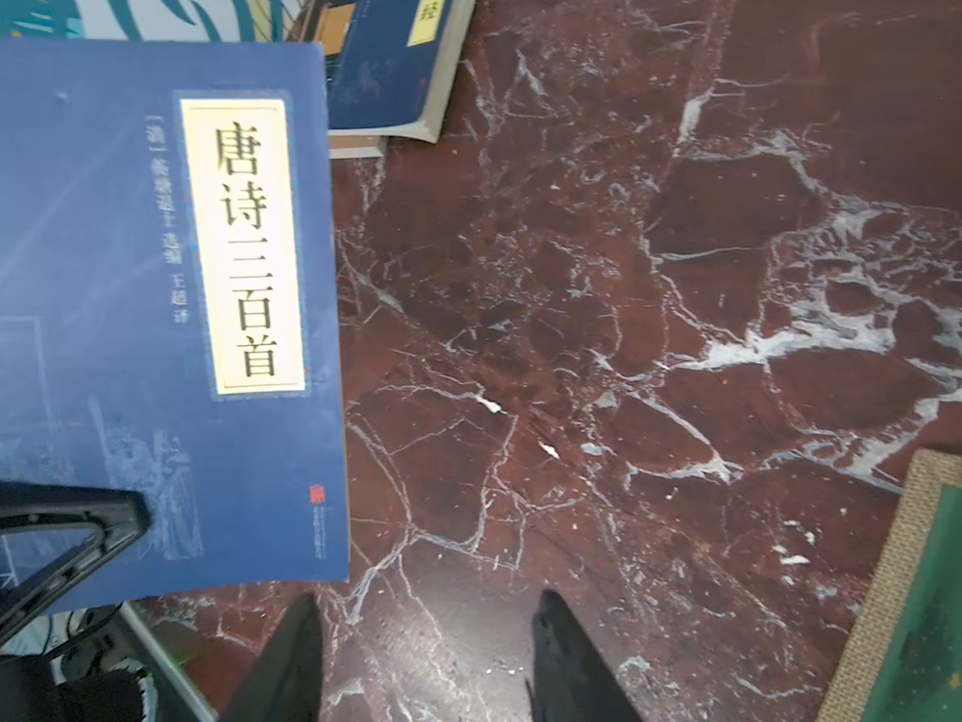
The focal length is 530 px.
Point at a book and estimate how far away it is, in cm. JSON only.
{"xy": [103, 181], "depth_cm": 16.3}
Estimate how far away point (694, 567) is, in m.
0.309
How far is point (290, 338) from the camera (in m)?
0.185
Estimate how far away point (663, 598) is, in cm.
31.2
